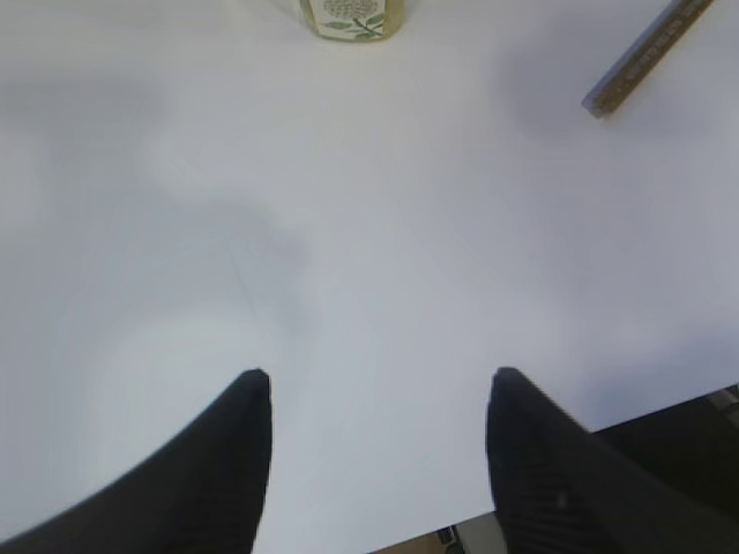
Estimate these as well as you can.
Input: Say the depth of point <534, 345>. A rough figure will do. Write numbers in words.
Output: Three hundred thirty-five millimetres.
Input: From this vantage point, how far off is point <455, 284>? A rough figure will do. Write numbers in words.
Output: Three hundred thirty-six millimetres.
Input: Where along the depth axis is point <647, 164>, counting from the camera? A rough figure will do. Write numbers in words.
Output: Three hundred thirty-five millimetres.
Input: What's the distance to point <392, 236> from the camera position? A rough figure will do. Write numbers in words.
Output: Three hundred thirty-six millimetres.
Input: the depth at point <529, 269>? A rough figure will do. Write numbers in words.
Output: Three hundred thirty-five millimetres.
